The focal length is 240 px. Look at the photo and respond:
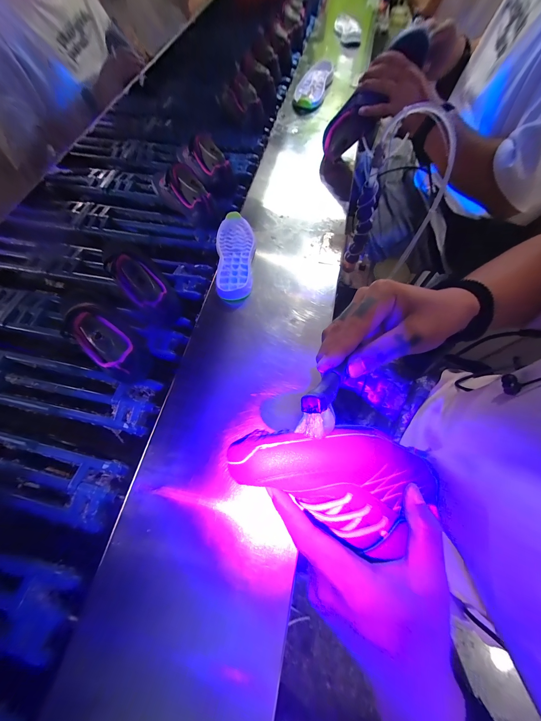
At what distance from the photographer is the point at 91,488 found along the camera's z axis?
1.215 ft

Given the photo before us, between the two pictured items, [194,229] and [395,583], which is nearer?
[395,583]

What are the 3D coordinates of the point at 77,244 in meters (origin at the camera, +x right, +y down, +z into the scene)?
(-0.463, -0.279, 0.581)

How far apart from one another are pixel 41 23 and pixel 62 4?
33.0cm

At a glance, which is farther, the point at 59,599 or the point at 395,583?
the point at 59,599

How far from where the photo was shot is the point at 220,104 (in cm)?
77.1

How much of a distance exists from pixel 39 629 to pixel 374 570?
443mm

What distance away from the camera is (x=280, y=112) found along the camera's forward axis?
72.3 cm

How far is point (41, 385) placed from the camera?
0.443 m

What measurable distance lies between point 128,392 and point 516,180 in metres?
0.769

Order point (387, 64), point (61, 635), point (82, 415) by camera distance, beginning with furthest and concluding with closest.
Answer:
point (387, 64) → point (82, 415) → point (61, 635)

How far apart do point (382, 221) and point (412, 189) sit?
0.112m

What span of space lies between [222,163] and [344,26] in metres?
0.960

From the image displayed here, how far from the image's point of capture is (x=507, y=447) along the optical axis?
224mm

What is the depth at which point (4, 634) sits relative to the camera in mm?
307

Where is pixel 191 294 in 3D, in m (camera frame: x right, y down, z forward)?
(-0.167, -0.140, 0.508)

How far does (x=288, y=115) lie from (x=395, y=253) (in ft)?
1.724

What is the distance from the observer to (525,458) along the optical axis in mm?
207

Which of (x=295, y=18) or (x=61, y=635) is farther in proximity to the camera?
(x=295, y=18)

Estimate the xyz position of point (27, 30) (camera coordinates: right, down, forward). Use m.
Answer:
(-0.573, -0.780, 0.571)

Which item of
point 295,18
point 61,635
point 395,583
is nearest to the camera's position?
point 395,583

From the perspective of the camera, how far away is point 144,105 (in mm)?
813

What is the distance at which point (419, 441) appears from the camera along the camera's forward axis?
0.339 m
